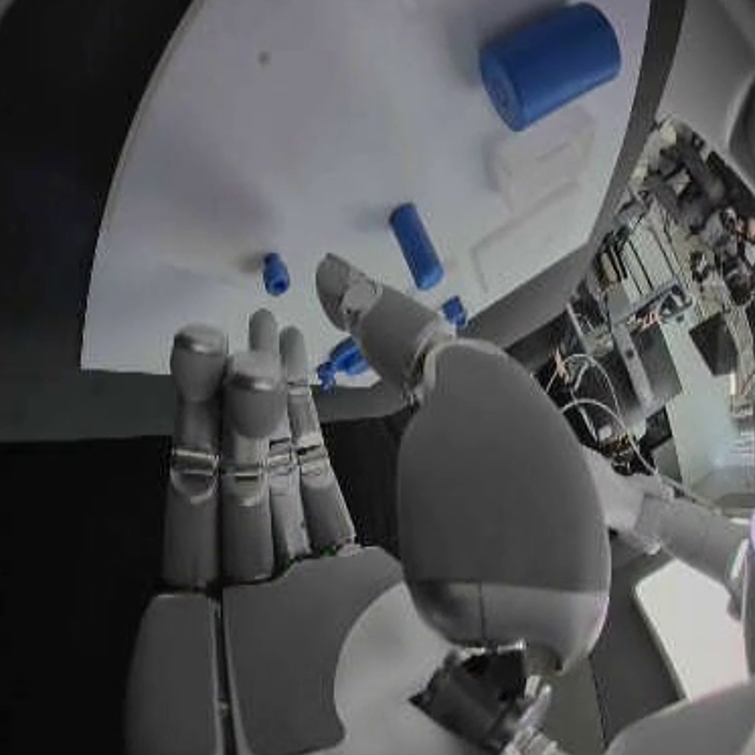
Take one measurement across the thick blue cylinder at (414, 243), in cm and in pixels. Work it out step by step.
Actual span ≈ 4.2 cm
Endpoints: (400, 208), (432, 284)
Span in the image = √((432 − 400)² + (284 − 208)²) = 82 px
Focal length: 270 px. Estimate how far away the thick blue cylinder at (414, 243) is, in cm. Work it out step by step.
Depth = focal length × actual span ÷ span in the image = 270 × 4.2 ÷ 82 = 13.8 cm
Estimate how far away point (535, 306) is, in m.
0.46
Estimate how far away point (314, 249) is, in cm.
15.2
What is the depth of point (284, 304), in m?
0.19
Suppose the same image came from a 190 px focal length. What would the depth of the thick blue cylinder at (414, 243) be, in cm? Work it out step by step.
Depth = focal length × actual span ÷ span in the image = 190 × 4.2 ÷ 82 = 9.7 cm
